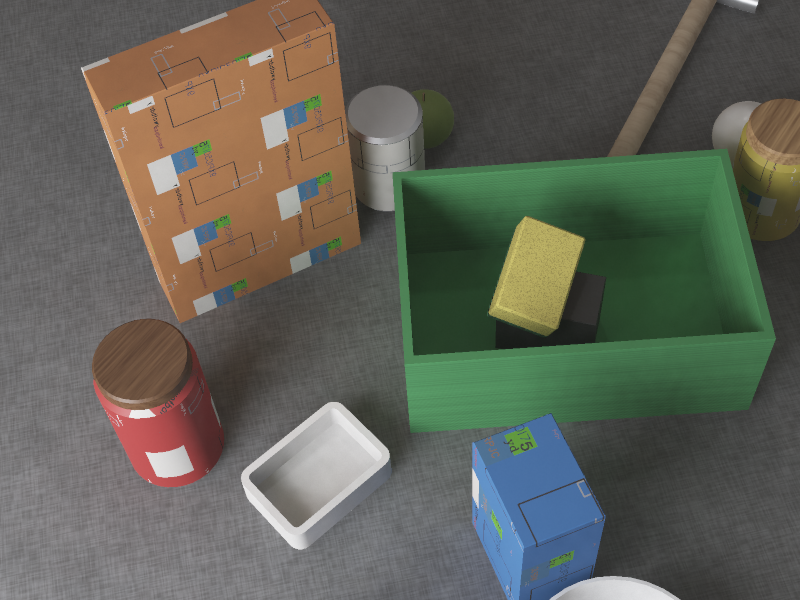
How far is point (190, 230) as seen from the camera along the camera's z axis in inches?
43.09

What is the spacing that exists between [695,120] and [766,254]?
17.7cm

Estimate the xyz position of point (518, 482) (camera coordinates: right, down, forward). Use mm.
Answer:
(87, 134, 921)

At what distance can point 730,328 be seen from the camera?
1.126 meters

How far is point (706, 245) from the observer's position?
3.919ft

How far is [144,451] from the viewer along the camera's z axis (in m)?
1.036

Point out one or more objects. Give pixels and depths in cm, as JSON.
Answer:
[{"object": "sponge", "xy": [536, 277], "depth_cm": 107.1}]

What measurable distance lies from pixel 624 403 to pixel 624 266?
0.540 ft

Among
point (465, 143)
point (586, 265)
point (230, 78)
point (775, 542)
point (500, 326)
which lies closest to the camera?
point (230, 78)

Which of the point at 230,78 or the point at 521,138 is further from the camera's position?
the point at 521,138

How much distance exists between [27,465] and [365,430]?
30.4 cm

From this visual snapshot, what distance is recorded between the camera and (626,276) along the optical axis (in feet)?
3.916

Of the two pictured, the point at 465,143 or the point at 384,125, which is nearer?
the point at 384,125

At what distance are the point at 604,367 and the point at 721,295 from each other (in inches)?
7.05

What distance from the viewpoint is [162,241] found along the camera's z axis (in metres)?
1.088

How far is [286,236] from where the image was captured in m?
1.166

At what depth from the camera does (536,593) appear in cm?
98.4

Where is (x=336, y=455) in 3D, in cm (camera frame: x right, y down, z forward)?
(-5.6, 13.7, 110.4)
